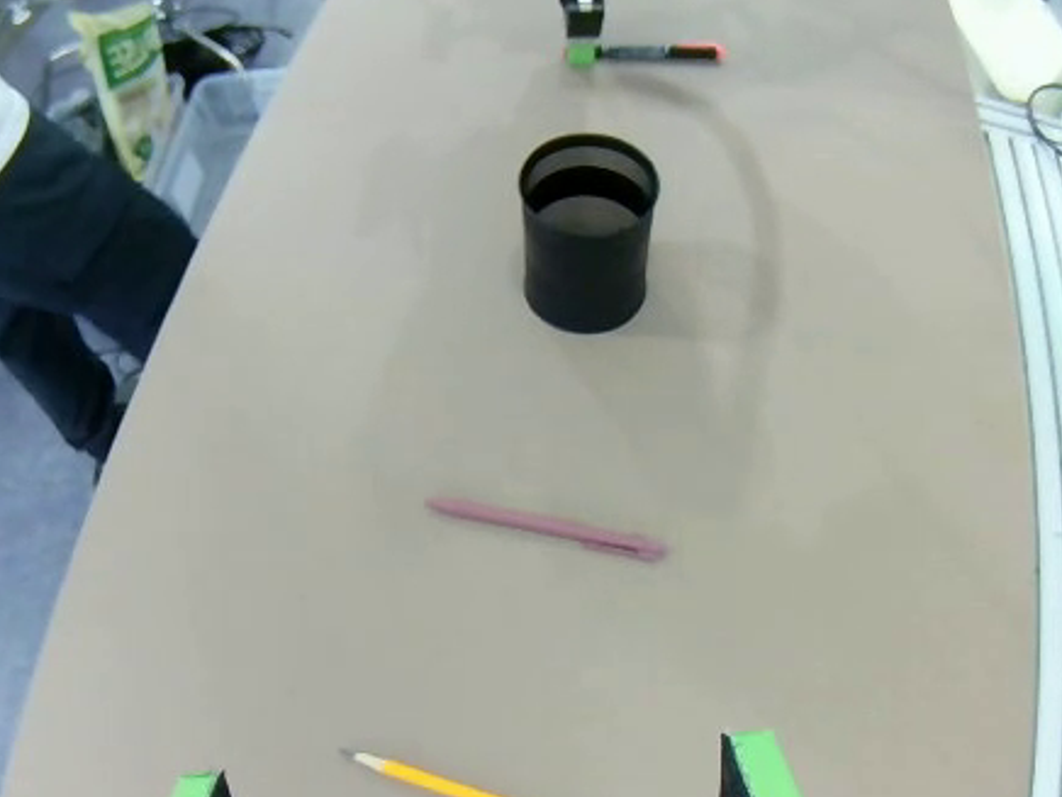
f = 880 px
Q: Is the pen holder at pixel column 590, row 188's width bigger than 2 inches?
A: yes
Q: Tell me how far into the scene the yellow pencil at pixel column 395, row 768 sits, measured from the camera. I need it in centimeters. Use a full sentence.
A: Measured from the camera, the yellow pencil at pixel column 395, row 768 is 46.5 centimeters away.
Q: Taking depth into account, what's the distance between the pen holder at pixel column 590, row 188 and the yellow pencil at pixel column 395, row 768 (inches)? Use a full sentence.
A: distance from the pen holder at pixel column 590, row 188 to the yellow pencil at pixel column 395, row 768 is roughly 14.4 inches
